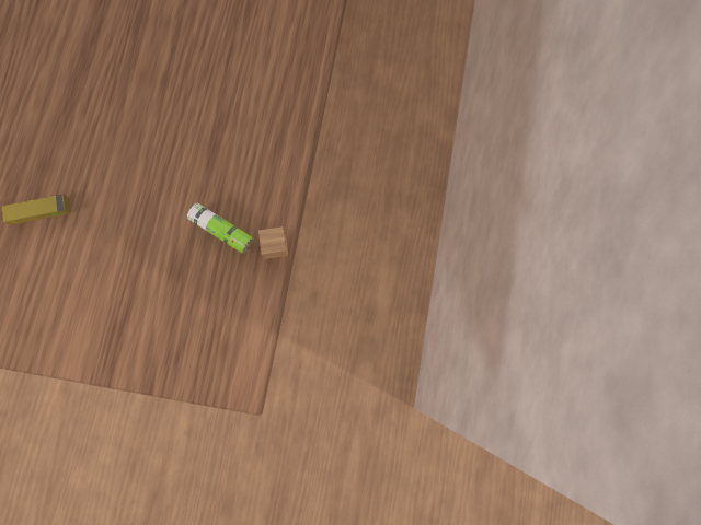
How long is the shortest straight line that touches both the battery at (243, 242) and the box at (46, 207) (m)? Approximately 0.117 meters.
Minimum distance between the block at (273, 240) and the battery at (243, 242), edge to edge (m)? Approximately 0.007 meters.
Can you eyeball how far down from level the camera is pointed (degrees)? Approximately 79°.
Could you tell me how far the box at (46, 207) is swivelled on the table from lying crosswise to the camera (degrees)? Approximately 12°.
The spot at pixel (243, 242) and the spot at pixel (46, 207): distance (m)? Approximately 0.194 meters.
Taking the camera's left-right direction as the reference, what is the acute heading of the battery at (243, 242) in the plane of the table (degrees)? Approximately 32°.
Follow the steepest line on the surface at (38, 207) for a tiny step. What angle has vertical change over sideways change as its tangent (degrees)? Approximately 0°.
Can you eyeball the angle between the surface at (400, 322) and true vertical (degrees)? Approximately 90°.
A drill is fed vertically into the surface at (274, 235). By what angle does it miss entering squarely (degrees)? Approximately 0°.
